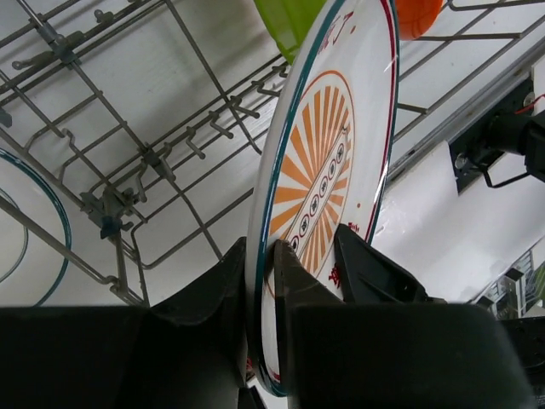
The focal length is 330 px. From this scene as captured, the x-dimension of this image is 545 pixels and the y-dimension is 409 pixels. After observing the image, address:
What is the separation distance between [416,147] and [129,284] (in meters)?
0.447

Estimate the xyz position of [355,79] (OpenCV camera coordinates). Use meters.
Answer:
(0.044, -0.070, 0.180)

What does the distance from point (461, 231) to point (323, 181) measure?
598 mm

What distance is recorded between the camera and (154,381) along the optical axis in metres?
0.044

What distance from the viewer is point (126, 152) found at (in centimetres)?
32.4

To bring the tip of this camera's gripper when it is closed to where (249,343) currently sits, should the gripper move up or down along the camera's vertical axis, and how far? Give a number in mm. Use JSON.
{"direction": "down", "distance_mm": 32}

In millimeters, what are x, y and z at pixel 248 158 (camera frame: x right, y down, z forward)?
(-31, -60, 389)

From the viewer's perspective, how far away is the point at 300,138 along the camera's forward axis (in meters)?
0.139

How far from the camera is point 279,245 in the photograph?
0.131 metres

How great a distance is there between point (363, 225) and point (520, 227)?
0.722 m

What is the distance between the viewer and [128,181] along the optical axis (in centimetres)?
33.6

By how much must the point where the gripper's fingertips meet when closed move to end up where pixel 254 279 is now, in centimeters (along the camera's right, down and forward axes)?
(-0.1, 0.7, -4.1)

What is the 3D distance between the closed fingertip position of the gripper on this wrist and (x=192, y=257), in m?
0.280

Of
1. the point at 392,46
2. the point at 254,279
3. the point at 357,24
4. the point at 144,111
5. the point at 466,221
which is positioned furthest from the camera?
the point at 466,221

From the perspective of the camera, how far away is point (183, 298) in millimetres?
82

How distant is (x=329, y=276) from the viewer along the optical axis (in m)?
0.235

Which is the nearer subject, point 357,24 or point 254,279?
point 254,279

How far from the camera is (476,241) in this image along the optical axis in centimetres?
70.8

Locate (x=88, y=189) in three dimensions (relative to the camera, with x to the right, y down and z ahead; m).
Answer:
(-0.181, -0.019, 0.322)

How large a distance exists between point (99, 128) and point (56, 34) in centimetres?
7.9

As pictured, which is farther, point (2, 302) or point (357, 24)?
point (2, 302)

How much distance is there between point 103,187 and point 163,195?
59 millimetres

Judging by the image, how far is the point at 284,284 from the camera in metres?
0.091

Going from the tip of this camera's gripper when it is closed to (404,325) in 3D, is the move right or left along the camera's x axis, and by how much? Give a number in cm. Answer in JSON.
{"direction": "right", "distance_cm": 1.8}

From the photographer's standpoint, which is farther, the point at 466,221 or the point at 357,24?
the point at 466,221

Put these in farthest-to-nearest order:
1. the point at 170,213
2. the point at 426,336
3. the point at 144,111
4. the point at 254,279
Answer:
the point at 170,213
the point at 144,111
the point at 254,279
the point at 426,336

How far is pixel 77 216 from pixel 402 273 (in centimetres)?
30.5
